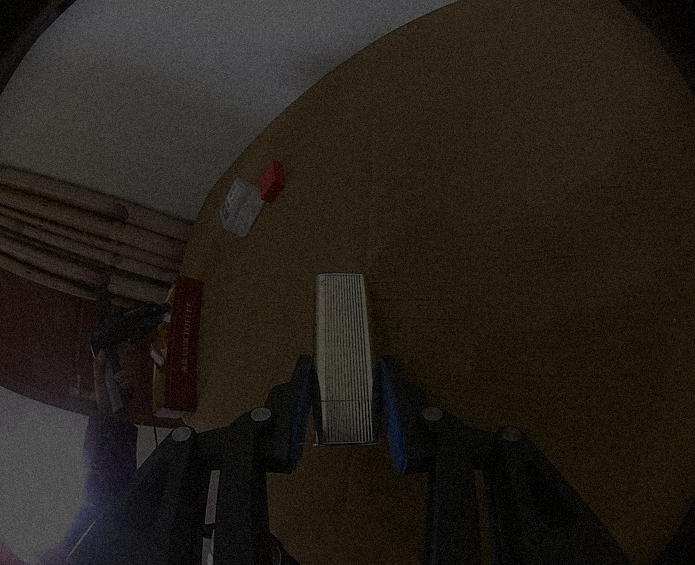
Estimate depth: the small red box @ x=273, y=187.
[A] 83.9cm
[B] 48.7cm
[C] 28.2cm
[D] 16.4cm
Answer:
[C]
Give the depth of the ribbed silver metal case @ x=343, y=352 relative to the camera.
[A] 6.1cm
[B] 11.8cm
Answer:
[B]
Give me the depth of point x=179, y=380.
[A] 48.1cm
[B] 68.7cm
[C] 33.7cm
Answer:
[C]
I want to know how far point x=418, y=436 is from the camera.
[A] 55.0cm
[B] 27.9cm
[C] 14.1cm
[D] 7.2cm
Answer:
[D]
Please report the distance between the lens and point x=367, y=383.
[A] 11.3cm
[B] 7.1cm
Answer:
[A]
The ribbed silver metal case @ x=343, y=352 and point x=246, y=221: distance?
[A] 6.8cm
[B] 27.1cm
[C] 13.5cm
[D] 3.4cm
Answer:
[B]
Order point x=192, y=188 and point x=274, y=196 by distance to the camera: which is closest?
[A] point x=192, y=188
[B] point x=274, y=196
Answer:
[B]
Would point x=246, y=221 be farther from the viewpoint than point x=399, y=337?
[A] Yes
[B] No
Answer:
[A]
